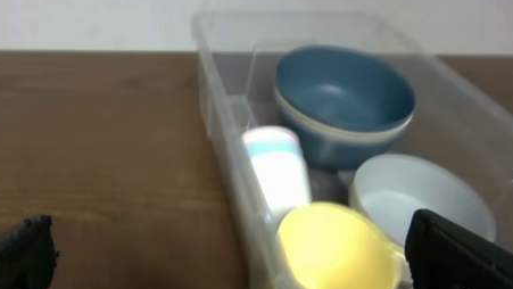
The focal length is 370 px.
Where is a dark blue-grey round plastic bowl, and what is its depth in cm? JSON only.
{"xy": [346, 89], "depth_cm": 49.7}
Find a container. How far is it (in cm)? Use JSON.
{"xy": [464, 134], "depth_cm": 38.9}
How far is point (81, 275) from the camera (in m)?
0.323
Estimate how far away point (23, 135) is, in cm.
45.6
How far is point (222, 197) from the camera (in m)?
0.407
